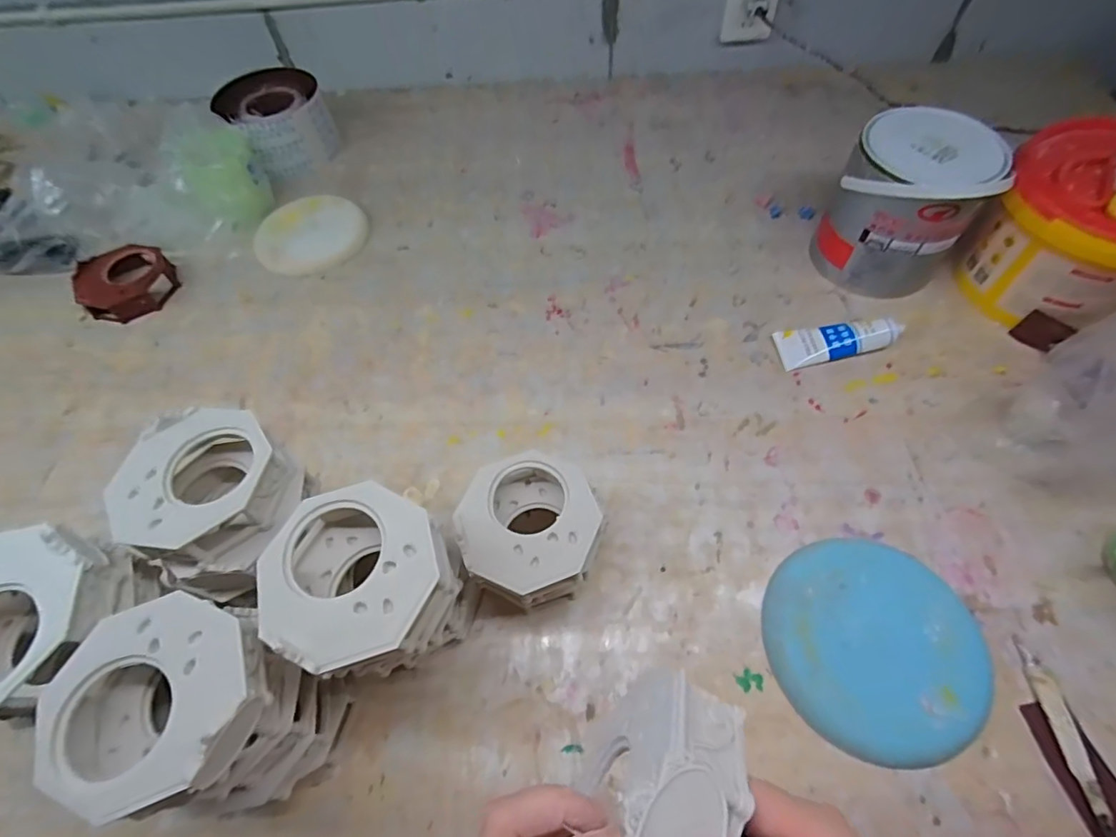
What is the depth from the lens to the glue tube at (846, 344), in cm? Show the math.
Opposite edges: (775, 347), (904, 330)
Actual size parallel to the image plane: about 15.7 cm
Size in the image = sqrt((904 - 775)^2 + (347 - 330)^2) = 130 px
Focal length: about 530 px
Depth = focal length * actual size / size in the image = 530 * 15.7 / 130 = 64.0 cm
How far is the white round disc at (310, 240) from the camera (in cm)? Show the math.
Opposite edges: (256, 257), (364, 212)
Actual size parallel to the image plane: about 17.4 cm
Size in the image = sqrt((364 - 256)^2 + (257 - 212)^2) = 117 px
Depth = focal length * actual size / size in the image = 530 * 17.4 / 117 = 78.8 cm
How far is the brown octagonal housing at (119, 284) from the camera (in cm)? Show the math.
Opposite edges: (75, 302), (175, 265)
Actual size parallel to the image plane: about 14.7 cm
Size in the image = sqrt((175 - 75)^2 + (302 - 265)^2) = 107 px
Depth = focal length * actual size / size in the image = 530 * 14.7 / 107 = 72.8 cm
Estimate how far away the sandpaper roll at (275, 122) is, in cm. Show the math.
Opposite edges: (253, 71), (298, 175)
Actual size parallel to the image plane: about 18.6 cm
Size in the image = sqrt((298 - 253)^2 + (175 - 71)^2) = 113 px
Depth = focal length * actual size / size in the image = 530 * 18.6 / 113 = 87.2 cm
